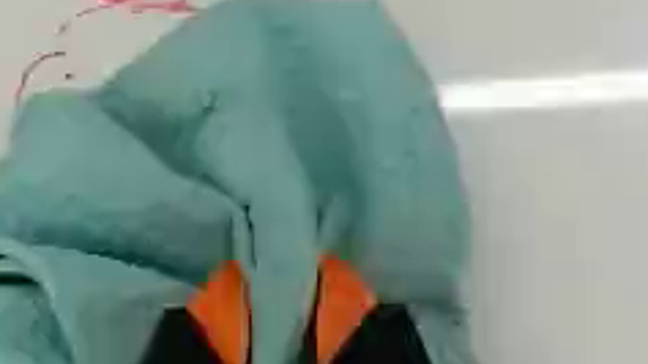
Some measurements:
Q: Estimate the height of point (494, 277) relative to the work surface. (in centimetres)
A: Approximately 0.0cm
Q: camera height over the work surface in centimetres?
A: Approximately 21.7cm
